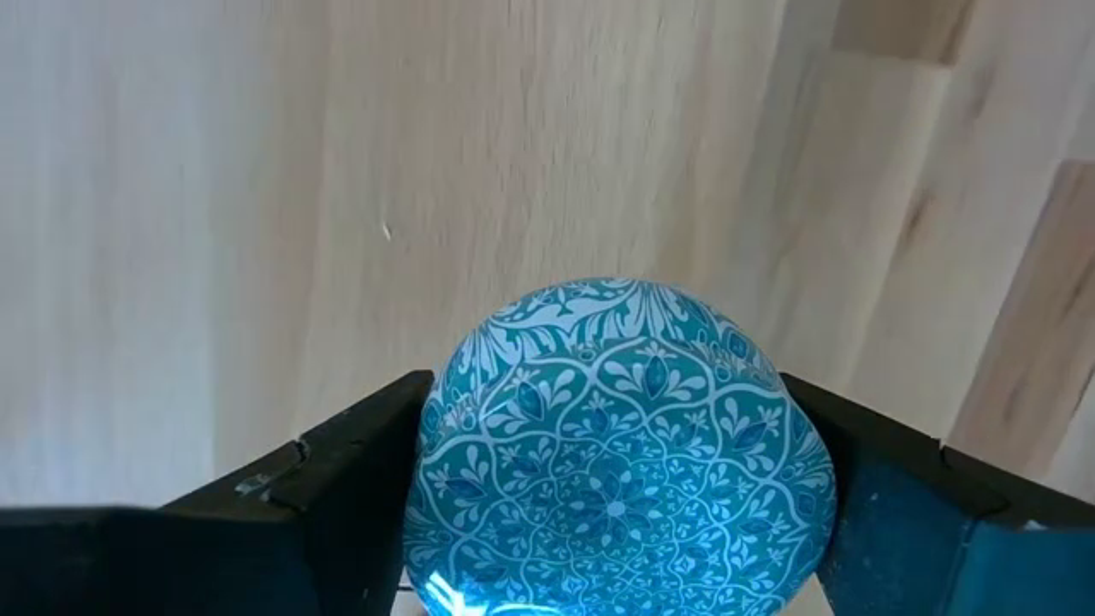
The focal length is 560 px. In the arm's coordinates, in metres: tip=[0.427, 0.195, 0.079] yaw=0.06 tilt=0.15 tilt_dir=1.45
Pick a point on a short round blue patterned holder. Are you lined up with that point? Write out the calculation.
Short round blue patterned holder: at (618, 449)
Going straight down, the gripper lands at: (602, 410)
Error right in the picture ≈ -0.002 m
Error up in the picture ≈ 0.008 m, ignoring height (the point only appears below the landing spot because of the viewpoint)
Picture right, in the arm's axes = (cos(yaw), sin(yaw)) = (cos(0.06), sin(0.06)) = (0.998, 0.060)
Picture up, in the arm's axes = (-sin(yaw), cos(yaw)) = (-0.060, 0.998)
Move = error right * picture right + error up * picture up = -0.002 * (0.998, 0.060) + 0.008 * (-0.060, 0.998) = (-0.002, 0.008) m
Target = tip + move = (0.427, 0.195) + (-0.002, 0.008) = (0.425, 0.203) m
Distance to move = sqrt((-0.002)^2 + 0.008^2) = 0.008 m
Lined up (within 0.02 m)? 0.008 < 0.02, so yes
